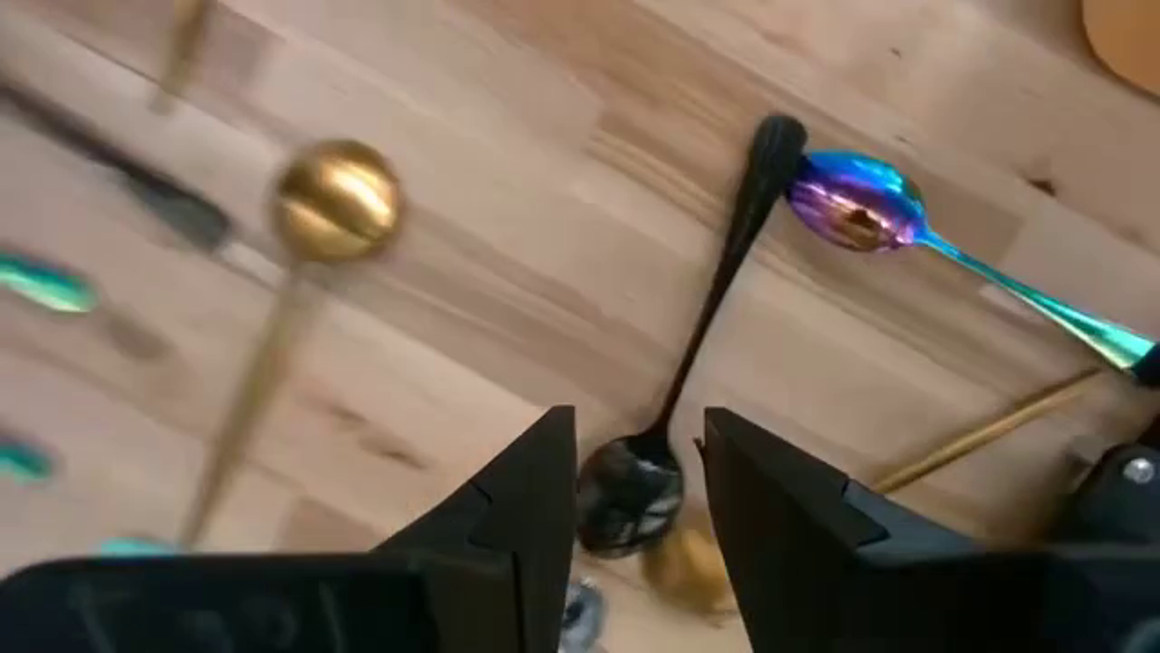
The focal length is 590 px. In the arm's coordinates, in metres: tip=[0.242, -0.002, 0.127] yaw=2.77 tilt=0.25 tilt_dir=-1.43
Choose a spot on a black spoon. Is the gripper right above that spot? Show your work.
Black spoon: pixel (698, 345)
Going straight down, the gripper lands at: (658, 321)
Gap right in the picture ≈ 0.017 m
Gap up in the picture ≈ -0.010 m
Picture right, in the arm's axes = (cos(yaw), sin(yaw)) = (cos(2.77), sin(2.77)) = (-0.932, 0.363)
Picture up, in the arm's axes = (-sin(yaw), cos(yaw)) = (-0.363, -0.932)
Move = gap right * picture right + gap up * picture up = 0.017 * (-0.932, 0.363) + (-0.010) * (-0.363, -0.932) = (-0.012, 0.015) m
Target = tip + move = (0.242, -0.002) + (-0.012, 0.015) = (0.230, 0.013) m
Length of the move = sqrt((-0.012)^2 + 0.015^2) = 0.019 m
Lined up (within 0.02 m)? 0.019 < 0.02, so yes
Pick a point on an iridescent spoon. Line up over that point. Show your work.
Iridescent spoon: pixel (852, 202)
Going straight down, the gripper lands at: (658, 321)
Gap right in the picture ≈ 0.072 m
Gap up in the picture ≈ 0.049 m
Picture right, in the arm's axes = (cos(yaw), sin(yaw)) = (cos(2.77), sin(2.77)) = (-0.932, 0.363)
Picture up, in the arm's axes = (-sin(yaw), cos(yaw)) = (-0.363, -0.932)
Move = gap right * picture right + gap up * picture up = 0.072 * (-0.932, 0.363) + 0.049 * (-0.363, -0.932) = (-0.085, -0.020) m
Target = tip + move = (0.242, -0.002) + (-0.085, -0.020) = (0.157, -0.022) m
Length of the move = sqrt((-0.085)^2 + (-0.020)^2) = 0.087 m
Lined up to begin with (within 0.02 m)? 0.087 >= 0.02, so no
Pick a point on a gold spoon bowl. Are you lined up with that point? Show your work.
Gold spoon bowl: pixel (689, 566)
Going straight down, the gripper lands at: (658, 321)
Gap right in the picture ≈ 0.016 m
Gap up in the picture ≈ -0.104 m
Picture right, in the arm's axes = (cos(yaw), sin(yaw)) = (cos(2.77), sin(2.77)) = (-0.932, 0.363)
Picture up, in the arm's axes = (-sin(yaw), cos(yaw)) = (-0.363, -0.932)
Move = gap right * picture right + gap up * picture up = 0.016 * (-0.932, 0.363) + (-0.104) * (-0.363, -0.932) = (0.023, 0.103) m
Target = tip + move = (0.242, -0.002) + (0.023, 0.103) = (0.265, 0.101) m
Length of the move = sqrt(0.023^2 + 0.103^2) = 0.106 m
Lined up (within 0.02 m)? 0.106 >= 0.02, so no
